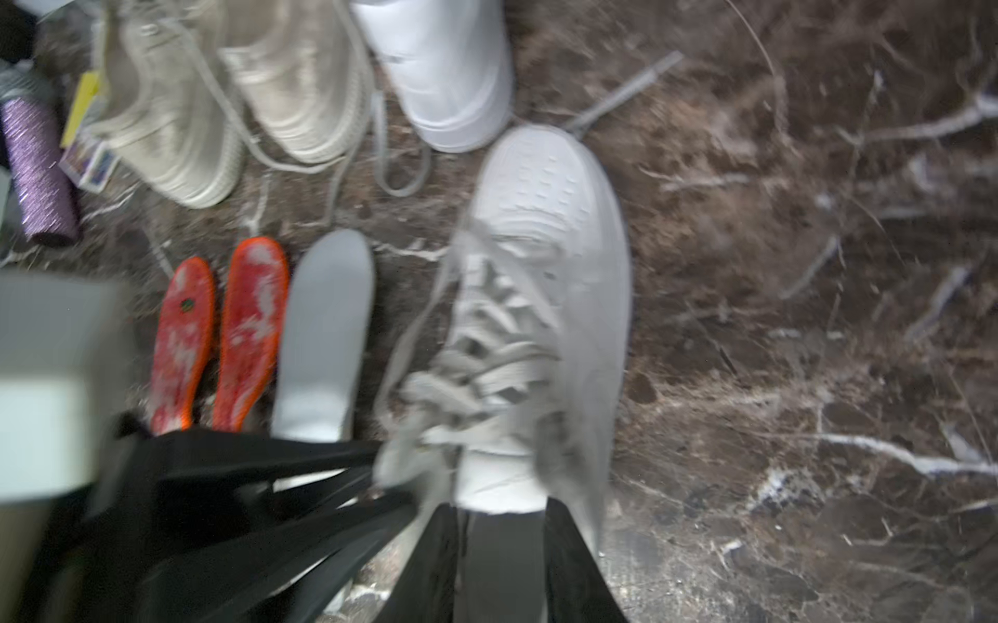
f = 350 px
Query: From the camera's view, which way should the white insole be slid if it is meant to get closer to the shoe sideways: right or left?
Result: Right
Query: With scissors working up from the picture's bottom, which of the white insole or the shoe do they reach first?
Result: The white insole
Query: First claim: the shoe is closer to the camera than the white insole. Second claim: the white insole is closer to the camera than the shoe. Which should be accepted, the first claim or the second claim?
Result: The first claim
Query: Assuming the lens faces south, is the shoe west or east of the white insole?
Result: West
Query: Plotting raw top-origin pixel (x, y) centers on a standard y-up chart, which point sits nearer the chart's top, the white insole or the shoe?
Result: The white insole
